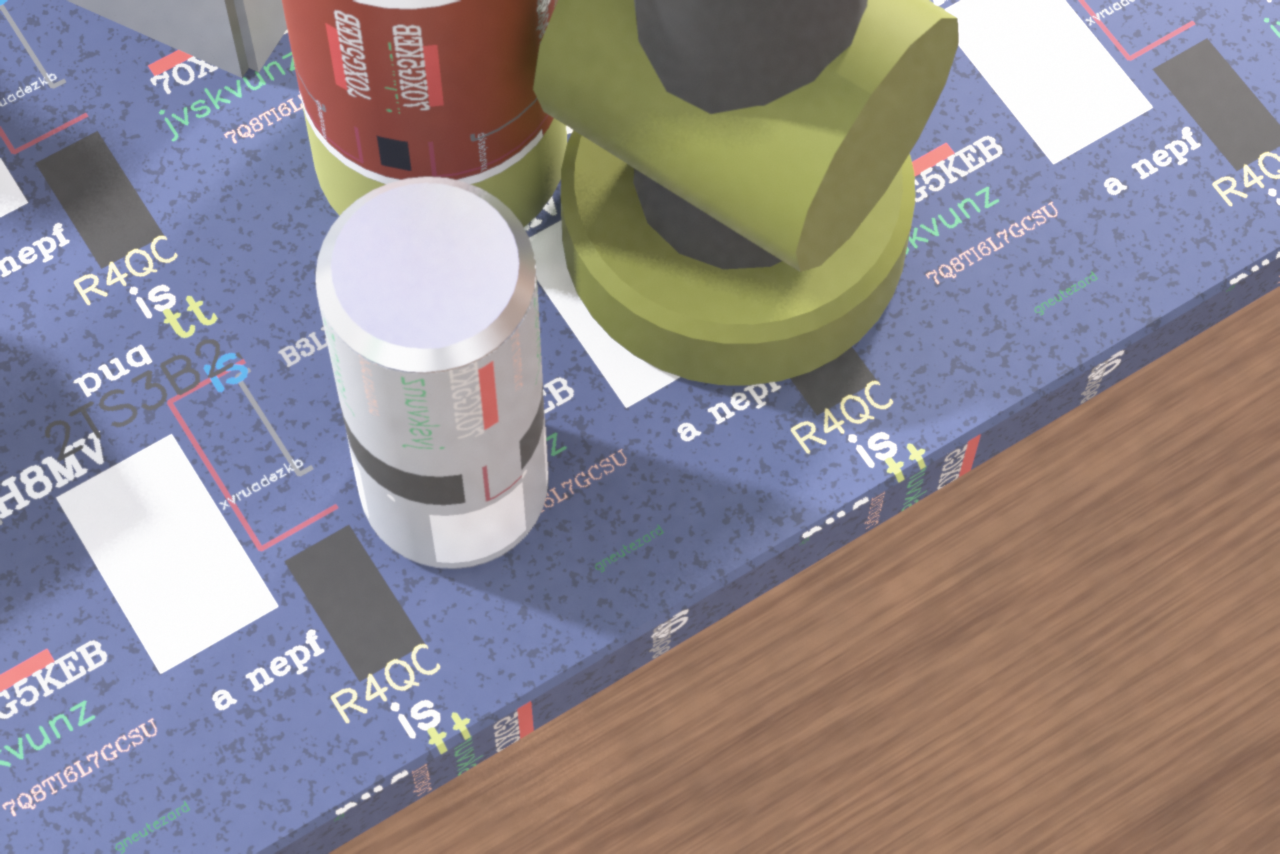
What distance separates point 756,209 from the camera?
28.24 inches

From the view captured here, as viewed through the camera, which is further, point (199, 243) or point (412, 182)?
point (199, 243)

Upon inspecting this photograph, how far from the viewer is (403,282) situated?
0.67 meters

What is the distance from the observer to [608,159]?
79.9cm

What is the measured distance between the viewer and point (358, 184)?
31.42 inches

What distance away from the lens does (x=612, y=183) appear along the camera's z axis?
0.80 metres

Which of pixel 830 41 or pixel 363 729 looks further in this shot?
pixel 363 729

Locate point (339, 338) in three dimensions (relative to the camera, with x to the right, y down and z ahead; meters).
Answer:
(-0.072, -0.021, 0.670)

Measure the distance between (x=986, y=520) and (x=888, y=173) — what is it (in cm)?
107.6

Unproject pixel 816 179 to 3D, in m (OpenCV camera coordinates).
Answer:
(0.044, -0.062, 0.701)

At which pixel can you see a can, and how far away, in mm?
(438,368), 665 mm

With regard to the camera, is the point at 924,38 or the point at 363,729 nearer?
the point at 924,38

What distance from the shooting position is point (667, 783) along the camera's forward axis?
1741mm

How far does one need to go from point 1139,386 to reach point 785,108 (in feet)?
3.92

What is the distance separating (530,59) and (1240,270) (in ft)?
0.74

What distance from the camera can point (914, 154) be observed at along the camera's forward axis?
84.1 centimetres

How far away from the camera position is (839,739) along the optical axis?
5.755 feet

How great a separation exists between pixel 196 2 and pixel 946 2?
0.748ft
